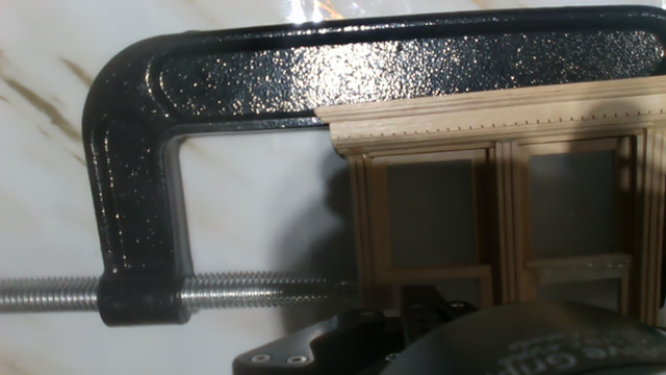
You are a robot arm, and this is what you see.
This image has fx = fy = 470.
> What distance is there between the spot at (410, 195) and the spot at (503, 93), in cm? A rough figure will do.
Around 6cm.
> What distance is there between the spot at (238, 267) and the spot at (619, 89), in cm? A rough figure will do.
Around 19cm.
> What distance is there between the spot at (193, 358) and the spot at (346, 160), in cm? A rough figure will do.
Around 13cm.
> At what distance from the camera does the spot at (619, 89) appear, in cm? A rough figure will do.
I'd say 19cm.
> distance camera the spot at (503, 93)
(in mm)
Its depth is about 192mm.
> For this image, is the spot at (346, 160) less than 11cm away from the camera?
nope
